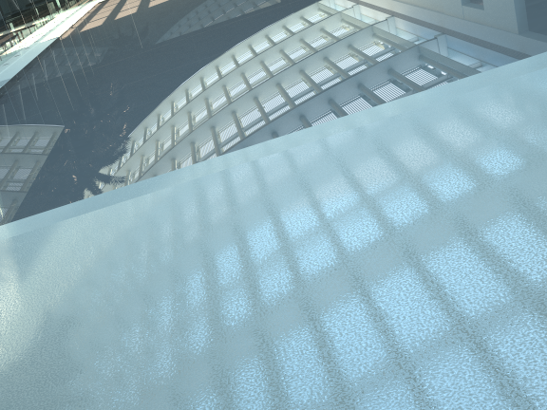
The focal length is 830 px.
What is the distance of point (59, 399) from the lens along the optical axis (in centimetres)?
322

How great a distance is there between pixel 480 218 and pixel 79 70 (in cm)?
1211

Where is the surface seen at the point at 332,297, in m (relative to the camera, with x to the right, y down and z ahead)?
(0.24, 0.38, 3.43)

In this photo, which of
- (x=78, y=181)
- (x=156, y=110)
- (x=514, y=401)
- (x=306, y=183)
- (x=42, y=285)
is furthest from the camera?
(x=156, y=110)

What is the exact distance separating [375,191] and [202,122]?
3.41m

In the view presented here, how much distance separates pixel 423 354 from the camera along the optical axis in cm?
283

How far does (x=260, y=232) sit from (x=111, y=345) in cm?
115

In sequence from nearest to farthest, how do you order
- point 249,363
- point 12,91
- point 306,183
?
point 249,363 → point 306,183 → point 12,91

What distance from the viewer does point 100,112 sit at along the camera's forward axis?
9.90 metres

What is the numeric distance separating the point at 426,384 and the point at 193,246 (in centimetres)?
209

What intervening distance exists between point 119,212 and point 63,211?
2.59 feet

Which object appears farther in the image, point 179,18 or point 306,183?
point 179,18

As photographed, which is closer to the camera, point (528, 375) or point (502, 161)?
point (528, 375)

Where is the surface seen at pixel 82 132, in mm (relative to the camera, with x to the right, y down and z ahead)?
(-2075, -783, 9020)

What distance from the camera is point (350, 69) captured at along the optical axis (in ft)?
25.9

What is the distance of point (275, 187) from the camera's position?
199 inches

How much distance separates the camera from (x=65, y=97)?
12110mm

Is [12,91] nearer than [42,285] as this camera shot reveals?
No

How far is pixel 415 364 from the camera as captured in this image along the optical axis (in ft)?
9.11

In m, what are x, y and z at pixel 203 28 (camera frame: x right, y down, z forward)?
(-1.24, -3.03, 14.90)

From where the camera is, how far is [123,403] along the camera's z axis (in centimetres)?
305

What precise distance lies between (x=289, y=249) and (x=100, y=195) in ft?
8.50

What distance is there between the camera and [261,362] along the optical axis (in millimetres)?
3071
